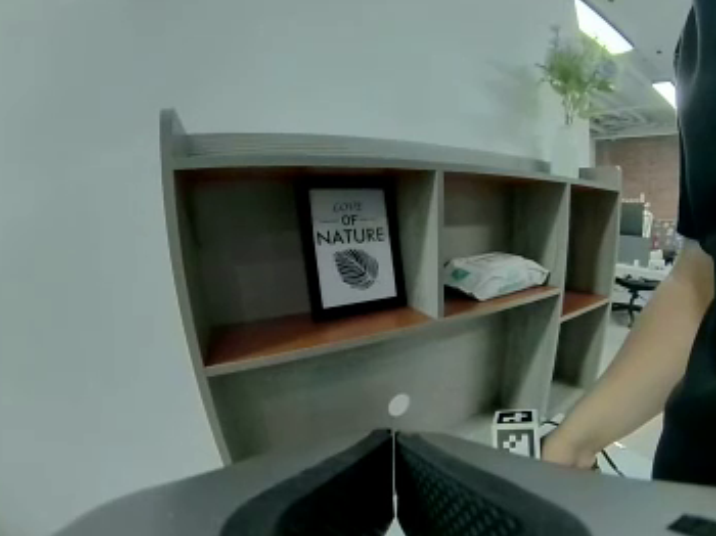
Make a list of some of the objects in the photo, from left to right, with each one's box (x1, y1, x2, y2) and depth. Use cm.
gray wooden shelf: [162, 113, 620, 462], 45.8 cm
black framed picture: [297, 176, 407, 321], 45.5 cm
white plastic package: [442, 252, 548, 301], 51.7 cm
green potted plant: [536, 29, 616, 176], 49.3 cm

